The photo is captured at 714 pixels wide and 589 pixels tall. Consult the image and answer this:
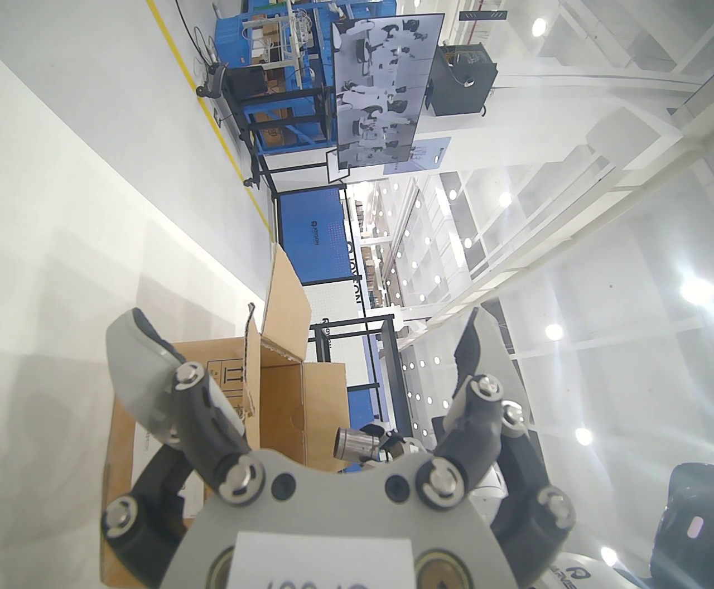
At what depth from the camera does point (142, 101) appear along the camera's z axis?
4.208 ft

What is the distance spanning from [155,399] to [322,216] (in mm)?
3980

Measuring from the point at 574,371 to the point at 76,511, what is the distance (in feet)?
18.980

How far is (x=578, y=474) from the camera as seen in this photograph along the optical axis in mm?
4023

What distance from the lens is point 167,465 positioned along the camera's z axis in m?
0.079

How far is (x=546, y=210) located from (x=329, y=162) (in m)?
3.530

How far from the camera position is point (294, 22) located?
85.21 inches

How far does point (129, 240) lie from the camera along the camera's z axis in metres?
0.318

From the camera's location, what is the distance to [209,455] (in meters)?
0.068

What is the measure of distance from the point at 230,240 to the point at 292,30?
1891mm

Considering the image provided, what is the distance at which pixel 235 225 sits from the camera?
2.402 m

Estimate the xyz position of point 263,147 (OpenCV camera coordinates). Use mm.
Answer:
(-932, -1802, 3125)

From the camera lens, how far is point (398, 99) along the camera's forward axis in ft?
7.750

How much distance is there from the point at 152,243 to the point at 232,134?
2.799m

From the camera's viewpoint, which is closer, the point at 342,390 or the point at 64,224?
the point at 64,224

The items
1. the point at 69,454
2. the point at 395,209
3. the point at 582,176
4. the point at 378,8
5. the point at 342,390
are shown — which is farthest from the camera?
the point at 395,209

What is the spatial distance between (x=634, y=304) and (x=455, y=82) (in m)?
4.010

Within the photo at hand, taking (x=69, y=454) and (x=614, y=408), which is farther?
(x=614, y=408)

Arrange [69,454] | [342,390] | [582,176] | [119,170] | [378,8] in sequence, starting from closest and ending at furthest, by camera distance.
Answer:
[69,454]
[342,390]
[119,170]
[378,8]
[582,176]

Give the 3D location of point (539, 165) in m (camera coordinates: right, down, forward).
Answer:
(3.107, -2.095, 4.031)

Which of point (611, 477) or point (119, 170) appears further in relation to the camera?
point (611, 477)

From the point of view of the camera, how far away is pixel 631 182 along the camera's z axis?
10.981 feet

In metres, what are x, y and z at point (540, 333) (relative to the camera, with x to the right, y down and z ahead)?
(3.419, 0.592, 4.467)
